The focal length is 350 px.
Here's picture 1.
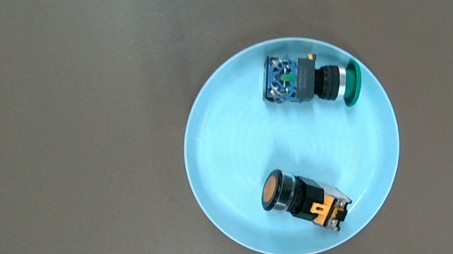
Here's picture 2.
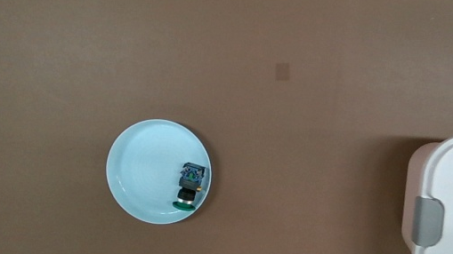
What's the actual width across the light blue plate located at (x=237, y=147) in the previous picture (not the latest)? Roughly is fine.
18 cm.
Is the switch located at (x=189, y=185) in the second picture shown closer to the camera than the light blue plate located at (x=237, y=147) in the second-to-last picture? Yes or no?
No.
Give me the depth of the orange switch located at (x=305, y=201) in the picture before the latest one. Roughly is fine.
27 cm.
